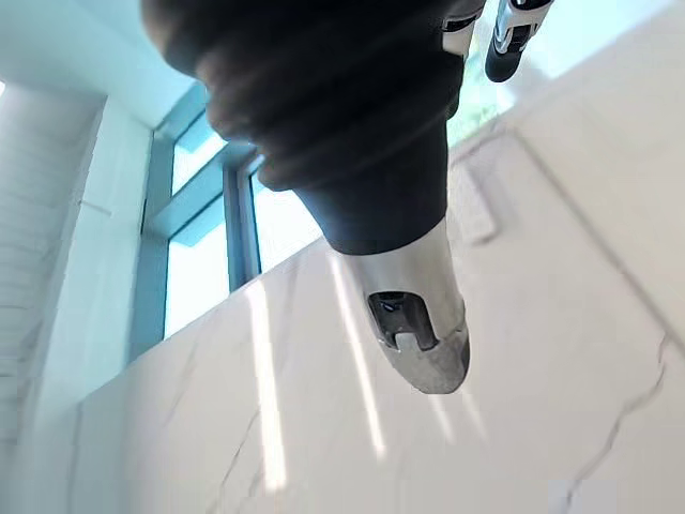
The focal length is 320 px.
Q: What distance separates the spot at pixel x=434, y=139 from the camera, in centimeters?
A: 5.4 cm.
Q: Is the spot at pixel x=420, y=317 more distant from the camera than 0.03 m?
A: Yes.
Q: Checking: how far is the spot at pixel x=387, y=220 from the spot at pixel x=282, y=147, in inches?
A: It's about 0.9 in.
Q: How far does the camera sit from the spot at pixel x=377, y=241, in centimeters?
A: About 6.3 cm.
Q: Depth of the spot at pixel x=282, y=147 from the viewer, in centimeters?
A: The depth is 5.2 cm.
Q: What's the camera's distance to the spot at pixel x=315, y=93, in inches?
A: 1.8 in, roughly.
